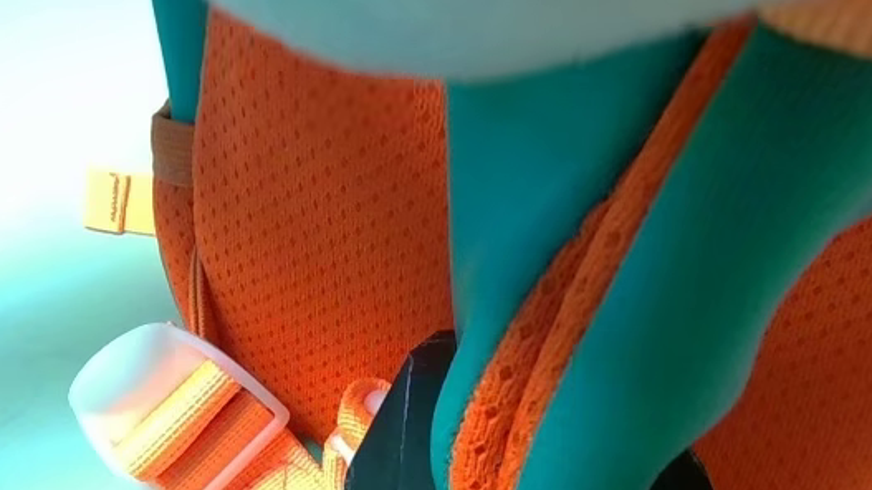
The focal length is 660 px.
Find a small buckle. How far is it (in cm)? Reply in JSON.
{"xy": [138, 371], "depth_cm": 12.0}
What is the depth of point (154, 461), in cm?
11.6
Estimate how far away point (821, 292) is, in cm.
9.5
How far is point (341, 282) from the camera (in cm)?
12.2
